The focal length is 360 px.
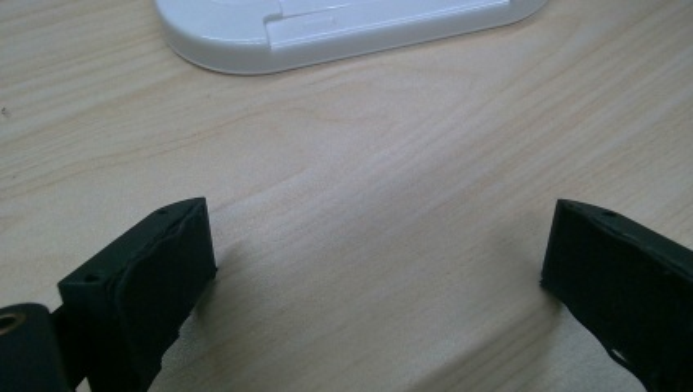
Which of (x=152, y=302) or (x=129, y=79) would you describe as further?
(x=129, y=79)

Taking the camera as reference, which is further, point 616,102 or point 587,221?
point 616,102

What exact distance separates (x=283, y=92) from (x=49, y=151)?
80 mm

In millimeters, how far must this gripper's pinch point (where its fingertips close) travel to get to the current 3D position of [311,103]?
48

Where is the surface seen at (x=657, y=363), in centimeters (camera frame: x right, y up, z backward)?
(5.4, -2.9, -6.1)

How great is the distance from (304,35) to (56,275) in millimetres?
108

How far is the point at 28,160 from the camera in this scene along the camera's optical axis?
0.380ft

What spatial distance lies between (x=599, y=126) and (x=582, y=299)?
7.5cm

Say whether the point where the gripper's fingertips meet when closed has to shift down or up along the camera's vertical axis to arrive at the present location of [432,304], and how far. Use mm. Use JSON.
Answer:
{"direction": "down", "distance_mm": 22}

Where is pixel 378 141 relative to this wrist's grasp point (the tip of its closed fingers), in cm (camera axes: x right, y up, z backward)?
(0.1, 2.6, -0.5)

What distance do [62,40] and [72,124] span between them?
0.046 meters

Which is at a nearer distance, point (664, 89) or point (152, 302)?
point (152, 302)

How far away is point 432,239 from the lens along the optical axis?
0.103 metres

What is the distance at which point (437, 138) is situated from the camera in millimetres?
119

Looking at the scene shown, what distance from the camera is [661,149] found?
11.7 cm

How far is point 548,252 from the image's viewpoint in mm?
84

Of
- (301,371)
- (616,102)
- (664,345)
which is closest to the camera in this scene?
(664,345)

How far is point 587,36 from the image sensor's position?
141 millimetres

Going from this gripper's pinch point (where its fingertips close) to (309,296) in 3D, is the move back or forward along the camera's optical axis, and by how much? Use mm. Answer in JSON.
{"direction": "back", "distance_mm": 18}

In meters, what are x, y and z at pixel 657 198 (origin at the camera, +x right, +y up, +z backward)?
(0.097, -0.001, -0.109)

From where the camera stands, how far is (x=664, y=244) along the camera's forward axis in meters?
0.065

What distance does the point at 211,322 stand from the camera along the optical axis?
0.093 metres

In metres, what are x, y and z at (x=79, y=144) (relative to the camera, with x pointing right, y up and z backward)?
(-0.090, 0.018, -0.119)

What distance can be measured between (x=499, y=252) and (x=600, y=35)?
108mm

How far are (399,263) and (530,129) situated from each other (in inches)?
2.63

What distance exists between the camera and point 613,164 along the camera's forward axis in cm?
11.5

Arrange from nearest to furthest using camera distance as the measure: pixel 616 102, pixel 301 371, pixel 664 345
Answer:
pixel 664 345 < pixel 301 371 < pixel 616 102
